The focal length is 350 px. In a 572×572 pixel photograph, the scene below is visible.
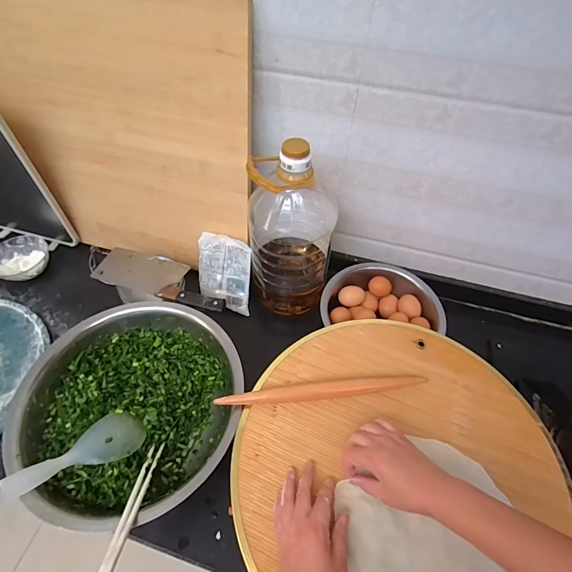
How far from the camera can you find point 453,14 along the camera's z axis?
432 mm

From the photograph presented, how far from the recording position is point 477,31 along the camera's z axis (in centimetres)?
43.8

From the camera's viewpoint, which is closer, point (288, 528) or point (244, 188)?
point (288, 528)

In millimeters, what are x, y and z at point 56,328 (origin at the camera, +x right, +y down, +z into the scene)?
(-478, 88, 724)

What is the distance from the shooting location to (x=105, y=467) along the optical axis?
512 mm

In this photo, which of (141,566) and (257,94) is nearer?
(257,94)

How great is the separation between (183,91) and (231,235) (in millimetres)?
258

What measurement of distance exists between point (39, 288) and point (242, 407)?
0.577 meters

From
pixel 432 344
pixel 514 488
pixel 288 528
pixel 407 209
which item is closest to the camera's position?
pixel 288 528

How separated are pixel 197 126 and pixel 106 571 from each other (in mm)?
618

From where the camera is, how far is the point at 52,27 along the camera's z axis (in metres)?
0.563

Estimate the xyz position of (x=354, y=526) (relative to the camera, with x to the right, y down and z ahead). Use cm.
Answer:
(8.6, 29.9, 43.3)

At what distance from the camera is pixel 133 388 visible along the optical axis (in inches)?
23.63

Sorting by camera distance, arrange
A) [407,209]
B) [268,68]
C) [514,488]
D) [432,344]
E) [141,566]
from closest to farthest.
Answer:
[514,488]
[268,68]
[432,344]
[407,209]
[141,566]

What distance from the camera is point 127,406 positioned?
22.32 inches

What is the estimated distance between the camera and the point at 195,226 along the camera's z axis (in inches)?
28.38

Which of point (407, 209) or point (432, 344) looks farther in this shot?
point (407, 209)

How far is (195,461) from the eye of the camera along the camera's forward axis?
1.894ft

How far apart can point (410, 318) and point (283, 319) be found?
0.267 meters

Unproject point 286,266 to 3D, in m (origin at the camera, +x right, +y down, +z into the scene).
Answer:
(0.002, -0.036, 0.654)

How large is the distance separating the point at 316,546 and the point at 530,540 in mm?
206

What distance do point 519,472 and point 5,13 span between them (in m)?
1.051

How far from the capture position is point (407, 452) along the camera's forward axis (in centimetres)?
41.9
